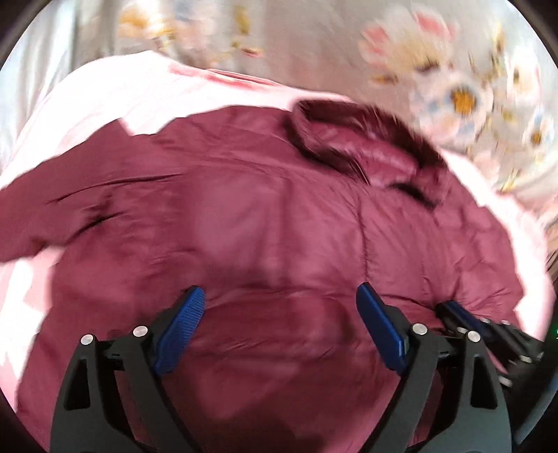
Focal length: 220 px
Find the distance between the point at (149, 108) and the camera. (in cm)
28.5
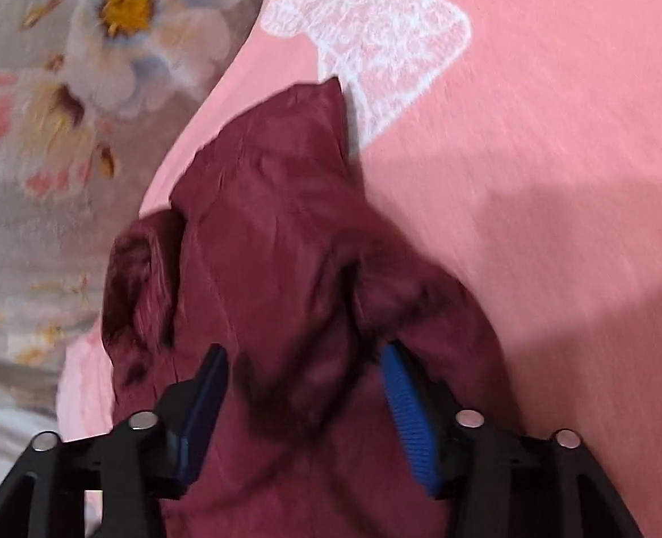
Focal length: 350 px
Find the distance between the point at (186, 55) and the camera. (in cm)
32.6
